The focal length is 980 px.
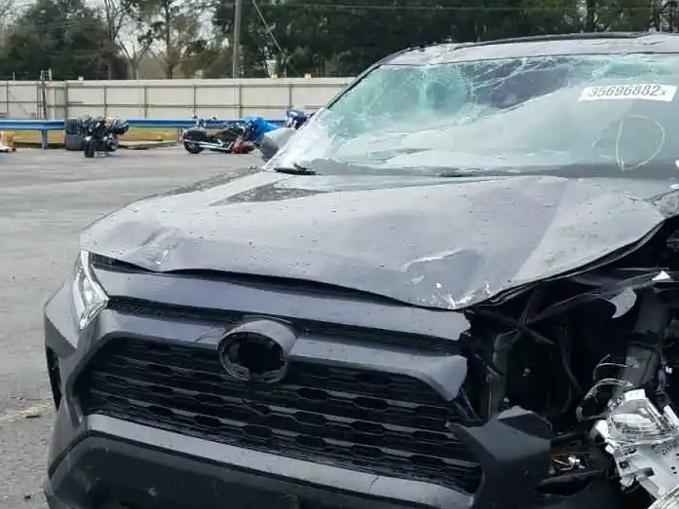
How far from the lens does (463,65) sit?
4466 mm

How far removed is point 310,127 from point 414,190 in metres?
1.44

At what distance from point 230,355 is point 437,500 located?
24.2 inches

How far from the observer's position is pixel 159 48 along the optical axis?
65.5 m

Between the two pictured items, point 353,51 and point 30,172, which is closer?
point 30,172

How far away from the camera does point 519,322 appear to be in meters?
2.35

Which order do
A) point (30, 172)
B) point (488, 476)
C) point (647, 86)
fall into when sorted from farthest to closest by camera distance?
point (30, 172) > point (647, 86) > point (488, 476)

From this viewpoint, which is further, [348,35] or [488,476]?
[348,35]

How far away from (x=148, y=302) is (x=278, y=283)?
0.37 meters

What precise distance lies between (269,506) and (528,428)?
2.16 ft

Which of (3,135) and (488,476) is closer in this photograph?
(488,476)

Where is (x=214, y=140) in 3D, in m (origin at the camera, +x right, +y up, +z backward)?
(-3.78, 3.44, -29.97)

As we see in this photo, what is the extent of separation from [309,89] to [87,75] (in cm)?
2973

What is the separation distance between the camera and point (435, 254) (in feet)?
8.18

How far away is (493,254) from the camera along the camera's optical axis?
2.49 meters

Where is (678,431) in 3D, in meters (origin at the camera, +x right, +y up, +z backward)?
(0.80, -0.42, -2.28)

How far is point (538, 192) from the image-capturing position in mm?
2911

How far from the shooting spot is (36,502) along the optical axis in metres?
4.05

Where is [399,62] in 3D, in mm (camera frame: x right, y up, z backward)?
(290, 918, -4746)

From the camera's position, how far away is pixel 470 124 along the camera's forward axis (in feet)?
13.2

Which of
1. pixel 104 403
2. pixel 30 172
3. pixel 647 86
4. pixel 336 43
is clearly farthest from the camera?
pixel 336 43

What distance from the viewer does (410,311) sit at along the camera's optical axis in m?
2.32

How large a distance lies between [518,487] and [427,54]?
2995mm
